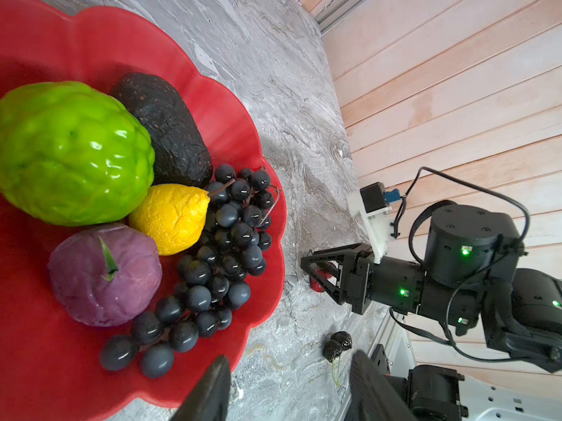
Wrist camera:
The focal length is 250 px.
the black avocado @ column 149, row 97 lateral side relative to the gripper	Left
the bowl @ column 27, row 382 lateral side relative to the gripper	Left
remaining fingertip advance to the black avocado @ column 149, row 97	12.7 cm
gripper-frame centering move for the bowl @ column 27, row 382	12.1 cm left and 2.4 cm down
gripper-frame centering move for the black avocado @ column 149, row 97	9.3 cm left and 8.6 cm up
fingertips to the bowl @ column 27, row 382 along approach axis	1.2 cm
